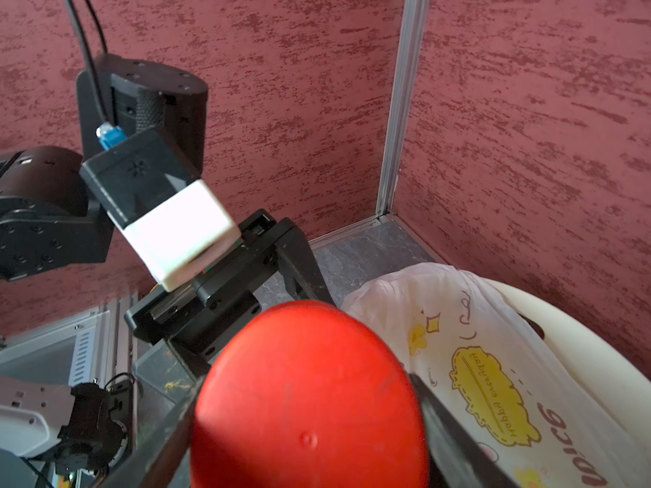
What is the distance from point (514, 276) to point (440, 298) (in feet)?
1.206

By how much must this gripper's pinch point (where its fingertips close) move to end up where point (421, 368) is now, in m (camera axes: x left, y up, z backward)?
(-0.116, -0.084, -0.232)

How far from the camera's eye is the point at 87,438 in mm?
346

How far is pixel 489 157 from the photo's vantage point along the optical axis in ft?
1.759

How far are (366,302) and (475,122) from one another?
17.40 inches

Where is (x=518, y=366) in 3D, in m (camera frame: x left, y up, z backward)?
(-0.185, -0.110, -0.284)

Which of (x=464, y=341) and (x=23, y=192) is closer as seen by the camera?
(x=23, y=192)

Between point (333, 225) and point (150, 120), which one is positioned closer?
point (150, 120)

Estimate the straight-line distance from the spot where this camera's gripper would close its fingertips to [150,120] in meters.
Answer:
0.157

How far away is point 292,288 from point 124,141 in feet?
0.389

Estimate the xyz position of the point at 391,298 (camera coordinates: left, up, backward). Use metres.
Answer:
(-0.066, -0.052, -0.290)

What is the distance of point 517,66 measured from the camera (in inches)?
17.48

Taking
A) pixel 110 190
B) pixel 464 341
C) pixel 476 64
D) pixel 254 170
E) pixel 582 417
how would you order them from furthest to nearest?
pixel 254 170
pixel 476 64
pixel 464 341
pixel 582 417
pixel 110 190

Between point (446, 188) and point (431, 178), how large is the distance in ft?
0.159

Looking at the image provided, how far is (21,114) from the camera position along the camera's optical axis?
1.202 ft

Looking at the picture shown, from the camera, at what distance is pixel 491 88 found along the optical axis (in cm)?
49.1

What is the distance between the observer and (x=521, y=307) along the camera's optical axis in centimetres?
28.6

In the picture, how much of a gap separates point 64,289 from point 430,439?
2.533 ft

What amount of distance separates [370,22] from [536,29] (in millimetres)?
277

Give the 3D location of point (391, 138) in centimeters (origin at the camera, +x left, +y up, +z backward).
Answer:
(-16.8, 25.7, -72.4)

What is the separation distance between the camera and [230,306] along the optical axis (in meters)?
0.172

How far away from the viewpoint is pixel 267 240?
0.540ft

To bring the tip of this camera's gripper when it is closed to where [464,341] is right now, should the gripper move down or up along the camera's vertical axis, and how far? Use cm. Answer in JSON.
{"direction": "down", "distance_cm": 5.2}

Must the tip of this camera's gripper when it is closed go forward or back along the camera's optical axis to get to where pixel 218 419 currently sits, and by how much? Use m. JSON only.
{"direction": "back", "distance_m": 0.024}

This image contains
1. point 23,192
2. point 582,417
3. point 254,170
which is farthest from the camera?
point 254,170

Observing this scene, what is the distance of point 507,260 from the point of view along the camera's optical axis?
0.574 metres

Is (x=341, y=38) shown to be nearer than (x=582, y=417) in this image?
No
